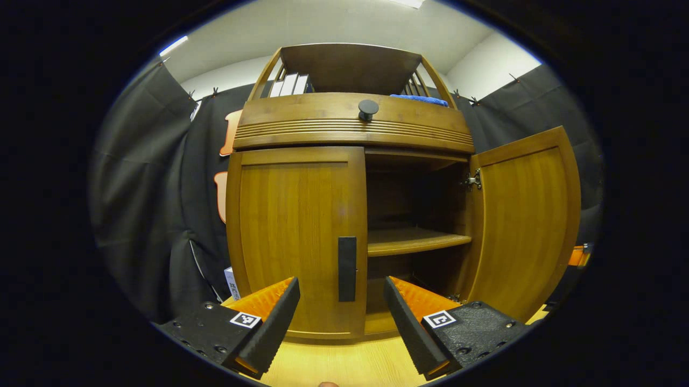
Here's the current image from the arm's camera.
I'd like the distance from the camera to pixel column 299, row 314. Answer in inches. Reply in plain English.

It's roughly 11.0 in from the lens.

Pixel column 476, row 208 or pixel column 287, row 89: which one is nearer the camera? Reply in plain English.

Pixel column 476, row 208 is closer.

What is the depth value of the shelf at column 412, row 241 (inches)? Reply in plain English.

About 14.4 in.

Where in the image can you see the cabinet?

column 352, row 121

